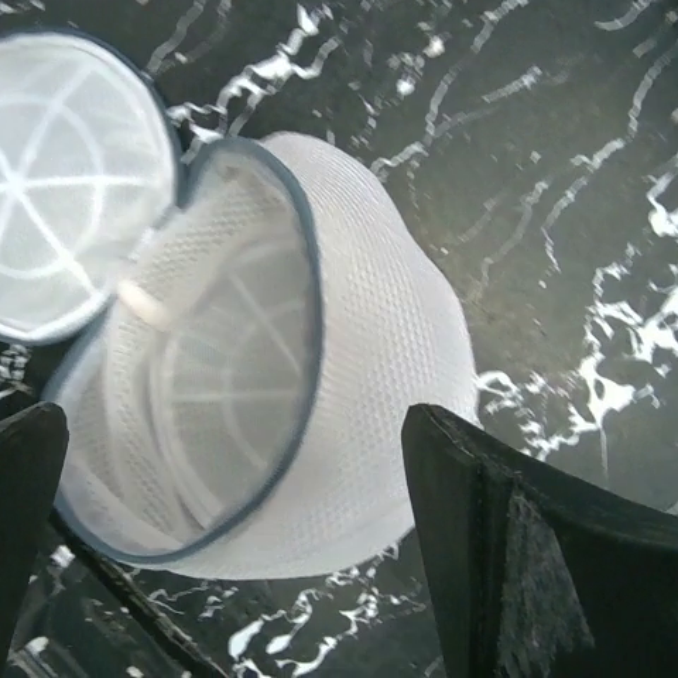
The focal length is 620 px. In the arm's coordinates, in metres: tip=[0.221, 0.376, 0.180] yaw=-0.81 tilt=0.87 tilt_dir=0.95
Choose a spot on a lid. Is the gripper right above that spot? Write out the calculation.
Lid: at (34, 156)
Going straight down, the gripper lands at: (309, 370)
Gap right in the image ≈ -0.133 m
Gap up in the image ≈ 0.106 m
Image right, in the arm's axes = (cos(yaw), sin(yaw)) = (cos(-0.81), sin(-0.81)) = (0.689, -0.724)
Image up, in the arm's axes = (-sin(yaw), cos(yaw)) = (0.724, 0.689)
Move = gap right × image right + gap up × image up = -0.133 × (0.689, -0.724) + 0.106 × (0.724, 0.689) = (-0.015, 0.169) m
New position = tip + move = (0.221, 0.376) + (-0.015, 0.169) = (0.206, 0.545) m
Length of the move = √((-0.015)² + 0.169²) = 0.170 m
Lined up (within 0.02 m)? 0.170 ≥ 0.02, so no
